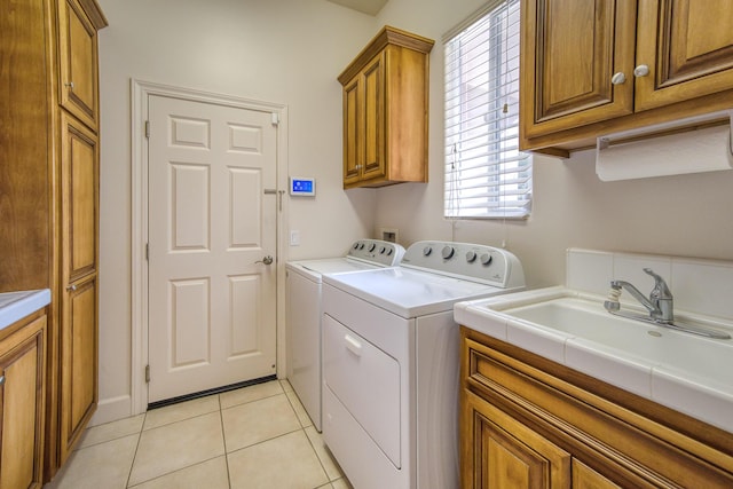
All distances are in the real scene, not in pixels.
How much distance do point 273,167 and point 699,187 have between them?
2264mm

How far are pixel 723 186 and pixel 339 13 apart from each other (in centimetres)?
267

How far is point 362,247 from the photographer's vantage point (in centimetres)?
247

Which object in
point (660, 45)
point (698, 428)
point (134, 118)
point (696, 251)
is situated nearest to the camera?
point (698, 428)

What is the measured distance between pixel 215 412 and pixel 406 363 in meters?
1.65

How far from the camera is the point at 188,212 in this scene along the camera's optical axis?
2.18 m

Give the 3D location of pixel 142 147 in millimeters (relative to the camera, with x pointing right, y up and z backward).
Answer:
(-1408, 612, -2029)

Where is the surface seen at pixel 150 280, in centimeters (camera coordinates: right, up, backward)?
(-140, -23, -210)

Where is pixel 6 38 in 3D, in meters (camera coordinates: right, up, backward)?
(-1.41, 0.81, -1.27)

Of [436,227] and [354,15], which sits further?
[354,15]

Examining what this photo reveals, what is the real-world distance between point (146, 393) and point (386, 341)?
1.88 meters

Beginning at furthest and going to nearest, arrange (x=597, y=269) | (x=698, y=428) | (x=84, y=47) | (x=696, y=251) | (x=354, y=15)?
1. (x=354, y=15)
2. (x=84, y=47)
3. (x=597, y=269)
4. (x=696, y=251)
5. (x=698, y=428)

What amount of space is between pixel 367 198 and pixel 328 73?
1034 millimetres

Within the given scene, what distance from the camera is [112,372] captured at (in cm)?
201

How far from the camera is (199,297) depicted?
7.33 ft

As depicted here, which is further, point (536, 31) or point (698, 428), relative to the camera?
point (536, 31)

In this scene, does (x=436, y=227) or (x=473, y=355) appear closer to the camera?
(x=473, y=355)

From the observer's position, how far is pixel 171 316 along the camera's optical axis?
2.17m

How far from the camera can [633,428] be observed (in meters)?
0.65

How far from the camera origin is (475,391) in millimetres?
1028

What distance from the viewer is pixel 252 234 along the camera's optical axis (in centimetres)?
237

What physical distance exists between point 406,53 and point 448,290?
152 centimetres

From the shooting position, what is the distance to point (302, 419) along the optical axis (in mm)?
2000
